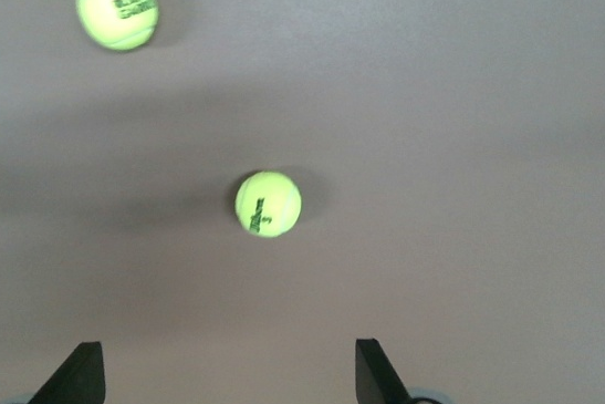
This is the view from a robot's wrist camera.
Input: I need to line up with the yellow tennis ball at [116, 4]. How far sideways in cm?
Output: left by 10.9 centimeters
Input: Give me the depth of the yellow tennis ball at [116, 4]. In cm, please.
Output: 36.6 centimeters
Input: up or down, end-effector frame, gripper line to the yellow tennis ball at [116, 4], how far
In cm, please.
Output: up by 19.6 centimeters
